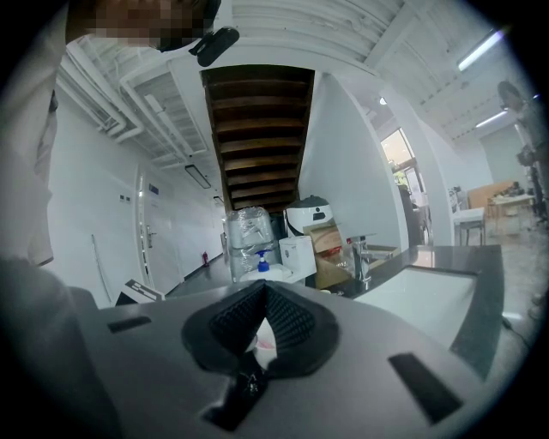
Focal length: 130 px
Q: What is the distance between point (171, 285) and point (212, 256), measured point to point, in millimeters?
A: Approximately 2364mm
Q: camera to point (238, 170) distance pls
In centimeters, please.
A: Approximately 187.0cm
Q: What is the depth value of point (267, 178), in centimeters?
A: Approximately 200.5cm
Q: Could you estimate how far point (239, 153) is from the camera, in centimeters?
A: Approximately 164.2cm
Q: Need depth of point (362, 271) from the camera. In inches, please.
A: Approximately 15.5in
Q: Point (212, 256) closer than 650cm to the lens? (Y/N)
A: Y
